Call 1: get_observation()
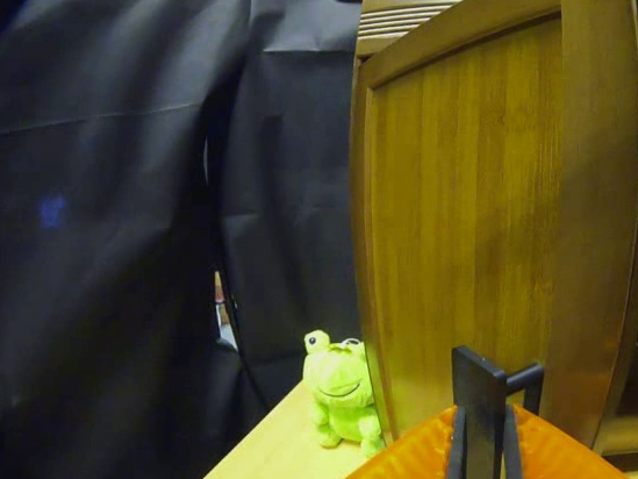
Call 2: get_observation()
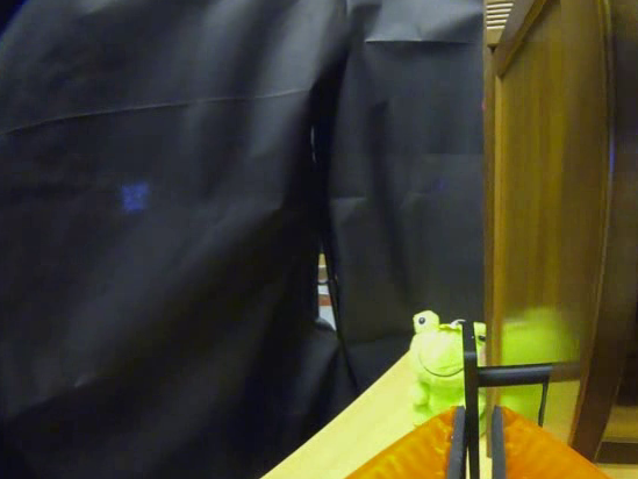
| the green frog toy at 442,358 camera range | 497mm |
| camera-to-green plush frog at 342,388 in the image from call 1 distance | 511mm |
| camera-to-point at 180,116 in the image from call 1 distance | 565mm |
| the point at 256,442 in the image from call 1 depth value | 559mm |
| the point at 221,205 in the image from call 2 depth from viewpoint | 568mm |
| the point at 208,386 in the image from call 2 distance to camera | 613mm |
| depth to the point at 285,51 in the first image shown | 681mm |
